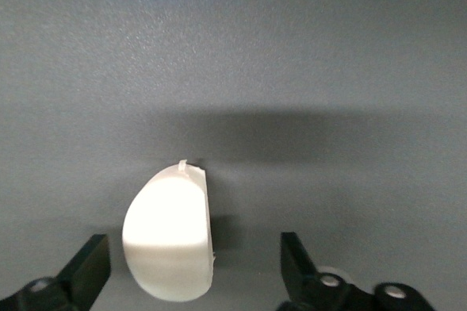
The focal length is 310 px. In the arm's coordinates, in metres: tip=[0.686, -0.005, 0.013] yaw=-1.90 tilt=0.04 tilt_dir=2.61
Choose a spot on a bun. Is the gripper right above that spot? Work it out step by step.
Bun: pixel (167, 242)
Spot straight below the gripper: (196, 254)
Gap right in the image ≈ -0.011 m
Gap up in the image ≈ 0.019 m
Image right, in the arm's axes = (cos(yaw), sin(yaw)) = (cos(-1.90), sin(-1.90)) = (-0.323, -0.946)
Image up, in the arm's axes = (-sin(yaw), cos(yaw)) = (0.946, -0.323)
Move = gap right × image right + gap up × image up = -0.011 × (-0.323, -0.946) + 0.019 × (0.946, -0.323) = (0.022, 0.004) m
Target = tip + move = (0.686, -0.005) + (0.022, 0.004) = (0.708, -0.001) m
Distance to move = √(0.022² + 0.004²) = 0.022 m
Lined up (within 0.02 m)? 0.022 ≥ 0.02, so no
